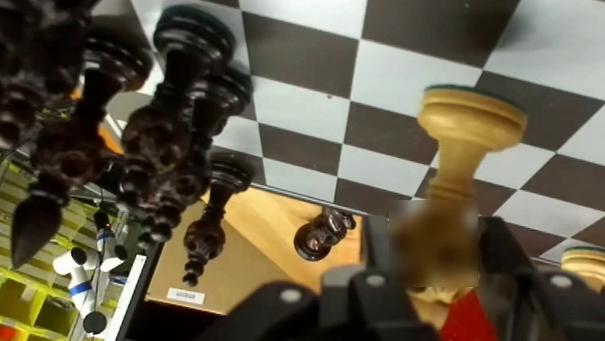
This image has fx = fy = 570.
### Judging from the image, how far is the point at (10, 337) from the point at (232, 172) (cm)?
266.4 cm

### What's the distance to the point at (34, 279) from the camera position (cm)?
268.5 cm

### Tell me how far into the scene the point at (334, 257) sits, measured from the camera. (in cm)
51.5 cm

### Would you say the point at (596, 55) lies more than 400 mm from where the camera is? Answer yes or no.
No

